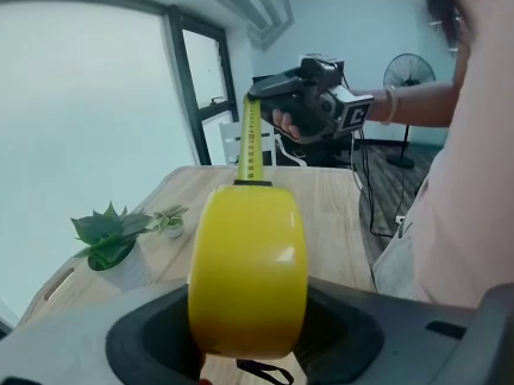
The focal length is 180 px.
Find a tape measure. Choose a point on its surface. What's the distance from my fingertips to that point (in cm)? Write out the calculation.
Where the fingertips would meet: at (252, 274), depth ≈ 11.0 cm
Tape measure: at (249, 276), depth ≈ 6.5 cm
Ahead = object depth − fingertip depth = 6.5 − 11.0 = -4.5 cm
Right of the fingertips ≈ -0.5 cm
Down from the fingertips ≈ -2.1 cm
Distance = √(ahead² + right² + down²) = √((-4.5)² + (-0.5)² + (-2.1)²) = 5.0 cm
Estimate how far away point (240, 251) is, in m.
0.07
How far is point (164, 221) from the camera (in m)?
0.40
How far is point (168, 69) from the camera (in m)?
1.10
